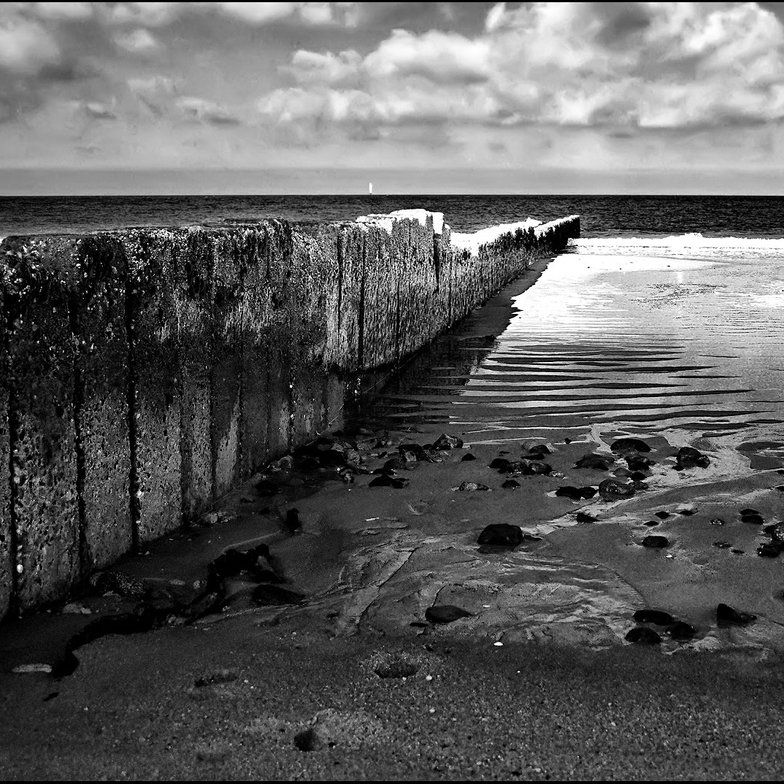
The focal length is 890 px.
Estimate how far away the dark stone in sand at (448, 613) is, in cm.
330.9
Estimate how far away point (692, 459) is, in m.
5.043
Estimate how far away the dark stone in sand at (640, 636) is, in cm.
310.5
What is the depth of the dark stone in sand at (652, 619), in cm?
325.0
